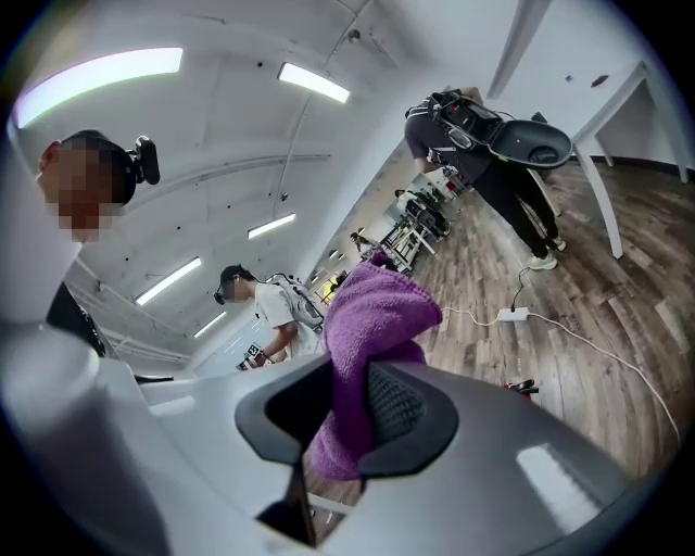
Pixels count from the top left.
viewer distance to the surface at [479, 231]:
2.21m
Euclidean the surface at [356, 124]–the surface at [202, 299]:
6.34m
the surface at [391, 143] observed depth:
2.76m
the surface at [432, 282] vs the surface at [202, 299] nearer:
the surface at [432, 282]
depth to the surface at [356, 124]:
2.84m
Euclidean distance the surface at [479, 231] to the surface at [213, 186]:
4.41m
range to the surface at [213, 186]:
2.04m
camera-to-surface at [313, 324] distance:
0.92m
